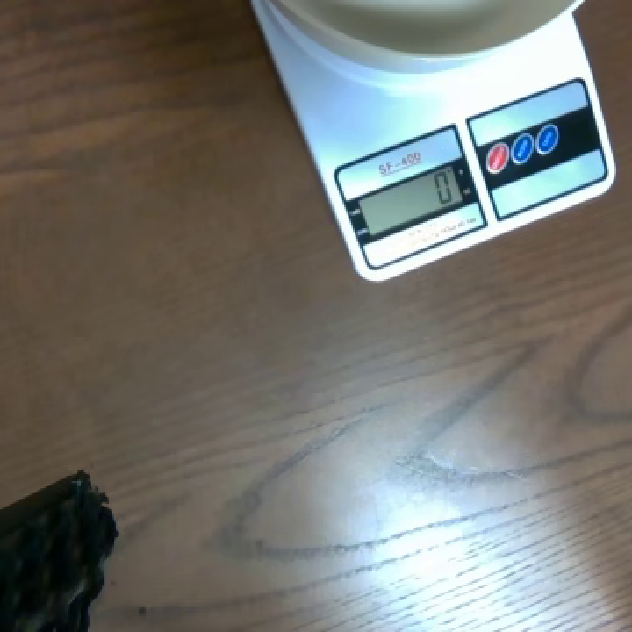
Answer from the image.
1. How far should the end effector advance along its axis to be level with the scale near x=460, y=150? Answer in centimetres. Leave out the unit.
23.0
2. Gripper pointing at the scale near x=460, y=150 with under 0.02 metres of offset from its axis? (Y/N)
N.
